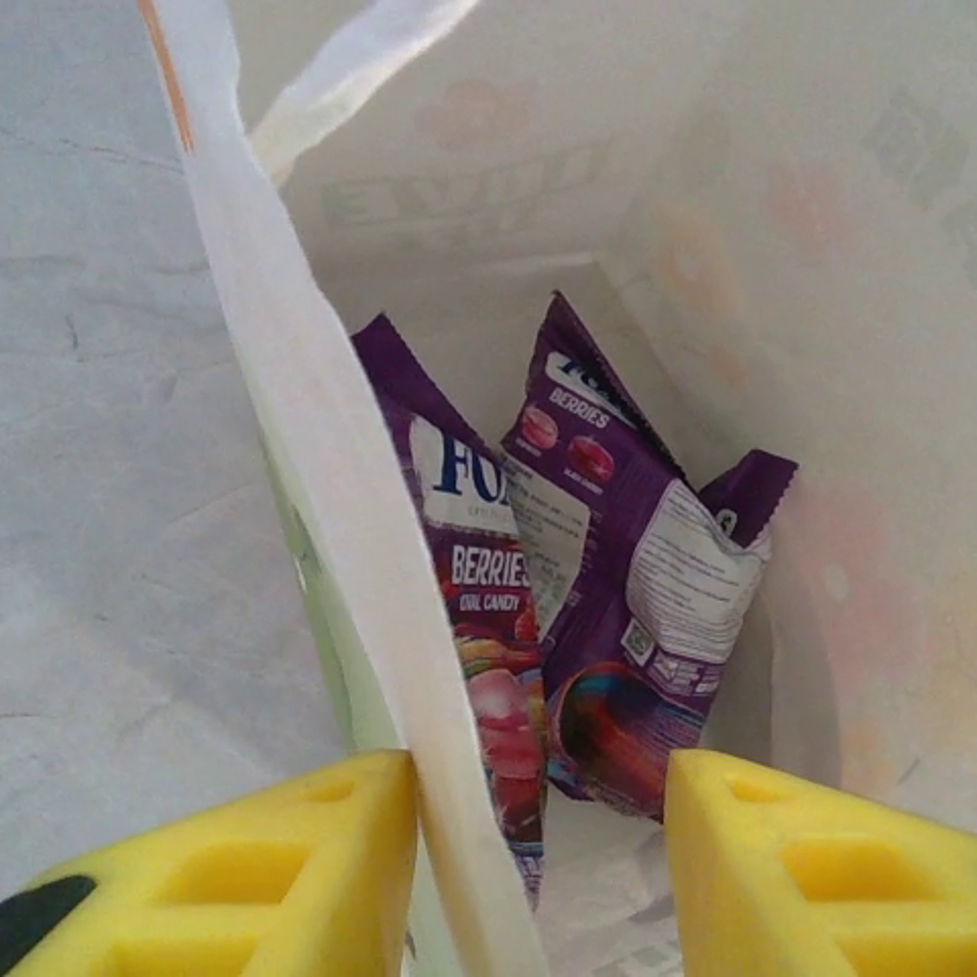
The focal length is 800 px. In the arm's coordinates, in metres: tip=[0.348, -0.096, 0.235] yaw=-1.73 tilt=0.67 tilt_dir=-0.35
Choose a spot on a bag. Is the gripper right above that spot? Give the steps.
Bag: at (884, 249)
Going straight down, the gripper lands at: (471, 715)
Gap right in the image: about 0.083 m
Gap up in the image: about 0.101 m
Image right, in the arm's axes = (cos(yaw), sin(yaw)) = (cos(-1.73), sin(-1.73)) = (-0.159, -0.987)
Image up, in the arm's axes = (-sin(yaw), cos(yaw)) = (0.987, -0.159)
Move = gap right * image right + gap up * image up = 0.083 * (-0.159, -0.987) + 0.101 * (0.987, -0.159) = (0.086, -0.098) m
Goal = tip + move = (0.348, -0.096) + (0.086, -0.098) = (0.434, -0.194) m
Length of the move = sqrt(0.086^2 + (-0.098)^2) = 0.130 m
Lined up (within 0.02 m)? 0.130 >= 0.02, so no
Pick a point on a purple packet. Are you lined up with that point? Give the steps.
Purple packet: at (644, 564)
Going straight down, the gripper lands at: (471, 715)
Gap right in the image: about 0.056 m
Gap up in the image: about 0.044 m
Image right, in the arm's axes = (cos(yaw), sin(yaw)) = (cos(-1.73), sin(-1.73)) = (-0.159, -0.987)
Image up, in the arm's axes = (-sin(yaw), cos(yaw)) = (0.987, -0.159)
Move = gap right * image right + gap up * image up = 0.056 * (-0.159, -0.987) + 0.044 * (0.987, -0.159) = (0.035, -0.062) m
Goal = tip + move = (0.348, -0.096) + (0.035, -0.062) = (0.383, -0.158) m
Length of the move = sqrt(0.035^2 + (-0.062)^2) = 0.071 m
Lined up (within 0.02 m)? 0.071 >= 0.02, so no
